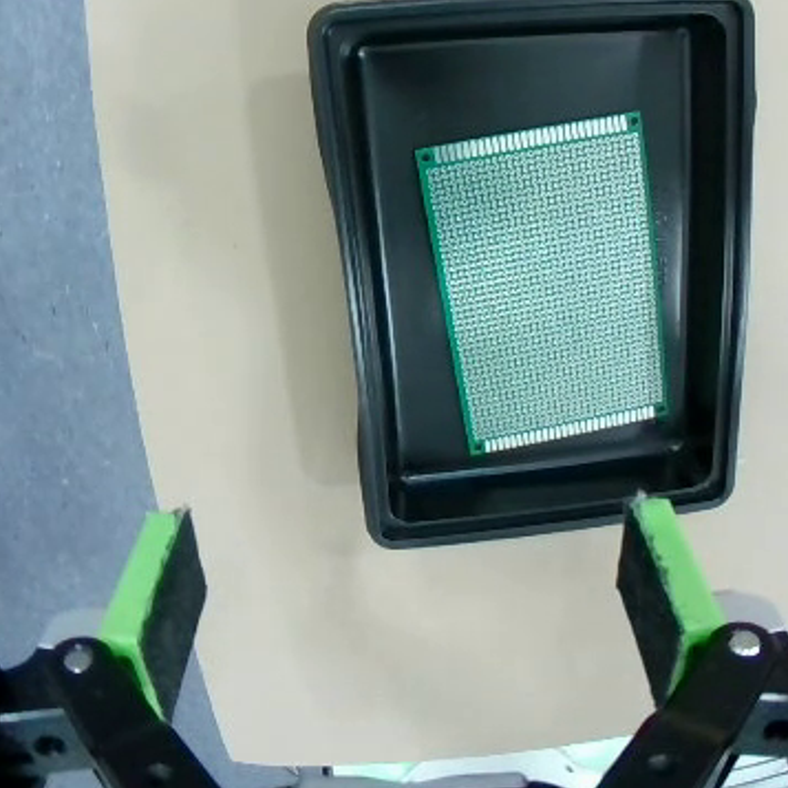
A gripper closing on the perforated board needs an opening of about 8.0 cm.
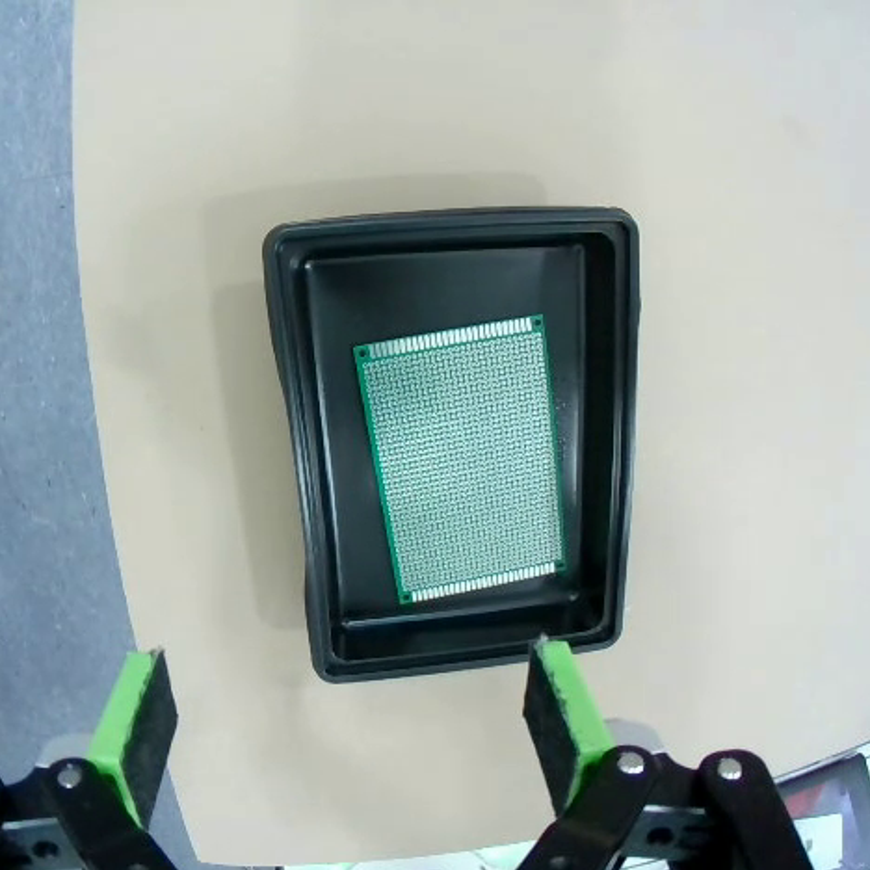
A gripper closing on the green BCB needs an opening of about 8.0 cm.
